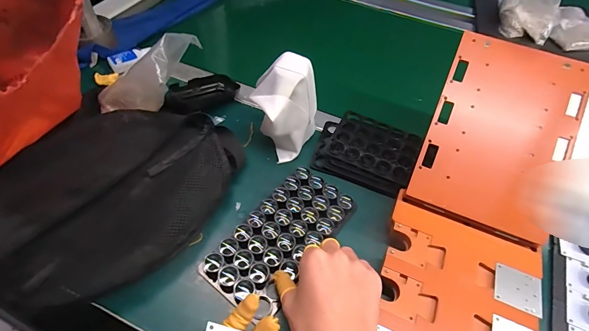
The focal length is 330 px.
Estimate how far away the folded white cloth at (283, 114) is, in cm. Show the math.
Endpoints: (272, 62), (299, 152)
Real size: about 13.1 cm
Size in the image = sqrt((299 - 272)^2 + (152 - 62)^2) = 94 px
Depth = focal length * real size / size in the image = 330 * 13.1 / 94 = 46.0 cm
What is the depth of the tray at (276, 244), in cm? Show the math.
Endpoints: (335, 185), (230, 303)
Real size: about 19.2 cm
Size in the image = sqrt((335 - 230)^2 + (303 - 185)^2) = 158 px
Depth = focal length * real size / size in the image = 330 * 19.2 / 158 = 40.1 cm
